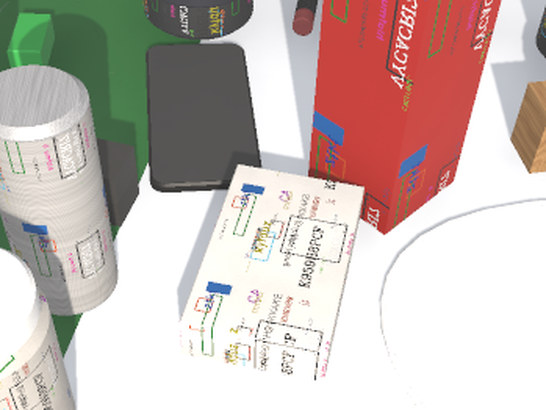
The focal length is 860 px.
Range to the spot at (96,273)?
(A) 0.981 metres
(B) 0.464 metres
(C) 2.076 metres
(D) 0.219 metres
(B) 0.464 metres
Range to the can @ (49,182)?
(A) 0.204 metres
(B) 0.406 metres
(B) 0.406 metres
Range to the spot at (66,158)?
(A) 0.403 metres
(B) 0.782 metres
(A) 0.403 metres
